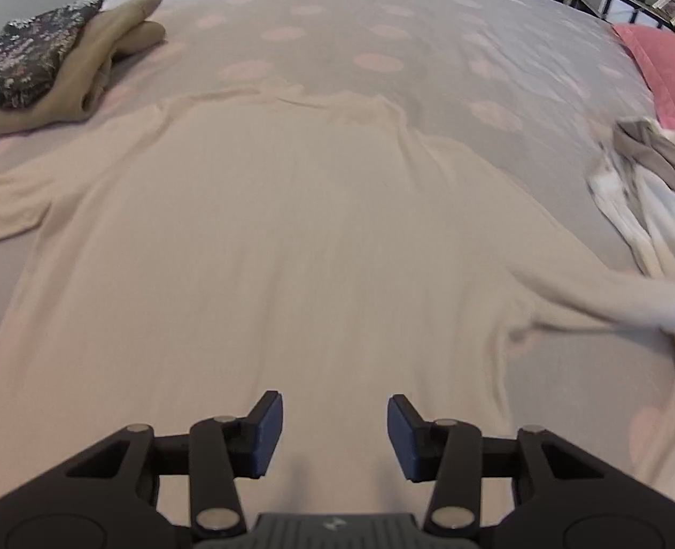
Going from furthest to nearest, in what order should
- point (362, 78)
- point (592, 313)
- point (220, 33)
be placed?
point (220, 33) > point (362, 78) > point (592, 313)

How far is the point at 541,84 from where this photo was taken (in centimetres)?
54.3

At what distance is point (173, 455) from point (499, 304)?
0.881ft

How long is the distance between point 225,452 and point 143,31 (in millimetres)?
660

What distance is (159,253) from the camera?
0.296m

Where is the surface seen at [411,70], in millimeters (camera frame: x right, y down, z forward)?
(103, -291, 511)

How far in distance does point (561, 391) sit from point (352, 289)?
0.175 m

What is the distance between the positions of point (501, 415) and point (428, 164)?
0.247m

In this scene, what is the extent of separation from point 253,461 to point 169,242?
0.827 ft

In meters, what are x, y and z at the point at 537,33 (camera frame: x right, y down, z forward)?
(0.456, -0.566, 0.719)

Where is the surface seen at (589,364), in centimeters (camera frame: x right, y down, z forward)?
(20.1, 6.7, 26.7)

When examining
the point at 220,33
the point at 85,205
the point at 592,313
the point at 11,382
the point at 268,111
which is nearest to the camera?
the point at 11,382

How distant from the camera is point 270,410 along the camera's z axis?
0.114 metres

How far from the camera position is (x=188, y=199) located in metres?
0.332

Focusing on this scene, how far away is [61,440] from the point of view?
206 mm

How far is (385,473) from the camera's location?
0.706 feet

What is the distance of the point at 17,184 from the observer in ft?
1.147

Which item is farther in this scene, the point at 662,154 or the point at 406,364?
the point at 662,154

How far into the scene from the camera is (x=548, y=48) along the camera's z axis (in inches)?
26.27

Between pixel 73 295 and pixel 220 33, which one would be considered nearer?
pixel 73 295

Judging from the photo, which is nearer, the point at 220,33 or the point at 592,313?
the point at 592,313

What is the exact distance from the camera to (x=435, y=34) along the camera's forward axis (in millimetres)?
616

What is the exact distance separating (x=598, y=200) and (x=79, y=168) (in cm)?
57.0
